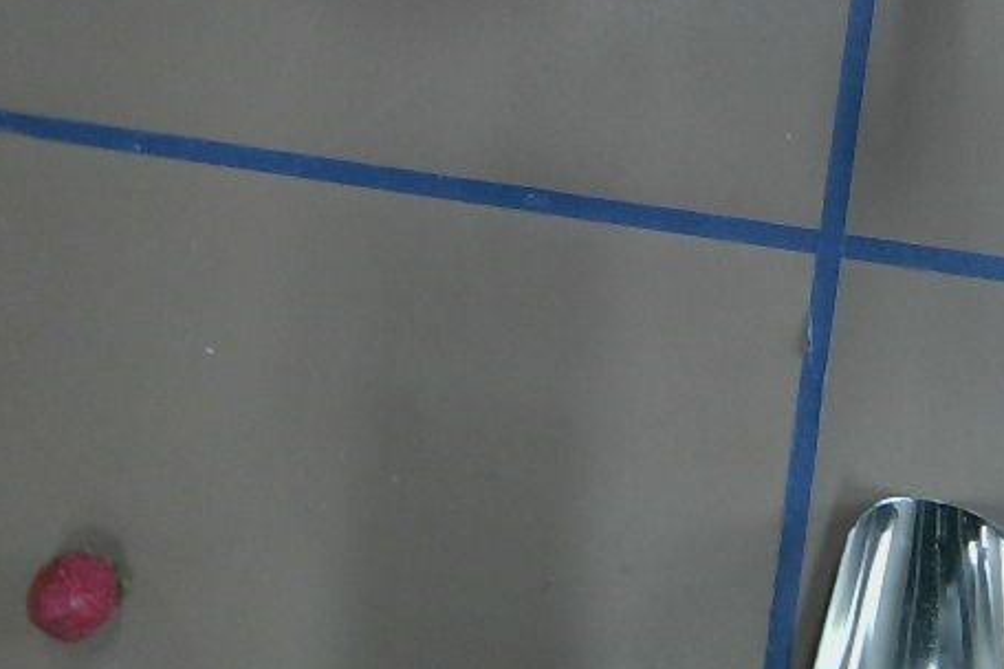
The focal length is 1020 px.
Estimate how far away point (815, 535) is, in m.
0.395
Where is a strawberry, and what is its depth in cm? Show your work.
Pixel: (75, 595)
Edges: (45, 563), (106, 624)
Apparent size = √((106 - 45)² + (624 - 563)²) = 86 px
True size ≈ 3.2 cm
Distance from the camera = focal length · true size / apparent size = 1020 · 3.2 / 86 = 38.0 cm
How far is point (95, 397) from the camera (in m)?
0.408
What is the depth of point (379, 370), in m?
0.407
